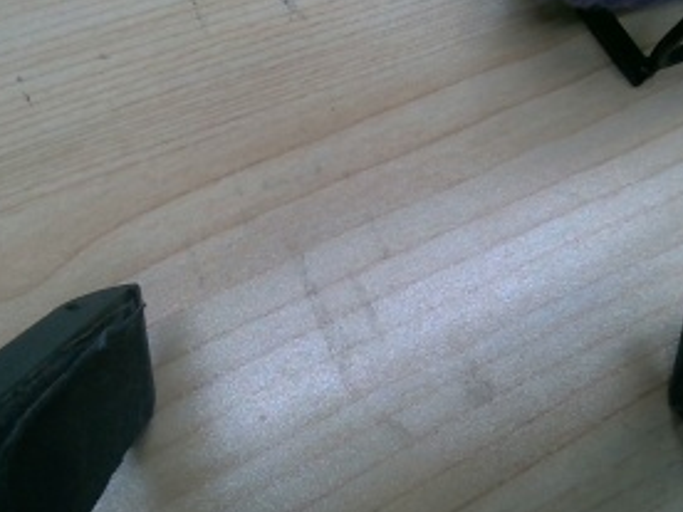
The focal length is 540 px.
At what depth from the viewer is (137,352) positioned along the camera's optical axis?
82 millimetres

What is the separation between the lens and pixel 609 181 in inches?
4.38

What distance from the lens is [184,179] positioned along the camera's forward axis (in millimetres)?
115

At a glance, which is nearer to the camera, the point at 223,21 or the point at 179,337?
the point at 179,337

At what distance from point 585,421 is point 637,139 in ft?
0.203

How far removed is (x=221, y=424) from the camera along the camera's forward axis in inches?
3.82

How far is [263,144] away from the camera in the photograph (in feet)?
0.386

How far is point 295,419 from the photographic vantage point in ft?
0.318

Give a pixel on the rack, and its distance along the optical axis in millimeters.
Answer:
[629, 58], 119 millimeters

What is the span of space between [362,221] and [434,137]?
0.083ft

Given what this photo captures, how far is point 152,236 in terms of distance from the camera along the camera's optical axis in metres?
0.111

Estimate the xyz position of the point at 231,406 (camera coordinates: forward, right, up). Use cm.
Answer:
(9.8, -2.0, -2.8)

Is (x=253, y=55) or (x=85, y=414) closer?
(x=85, y=414)

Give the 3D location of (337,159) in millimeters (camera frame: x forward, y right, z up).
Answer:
(116, -1, 21)

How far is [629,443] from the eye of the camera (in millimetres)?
93

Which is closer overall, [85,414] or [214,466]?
[85,414]

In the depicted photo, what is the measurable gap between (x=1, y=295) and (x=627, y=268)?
12.4cm

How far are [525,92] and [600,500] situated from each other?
0.277 ft
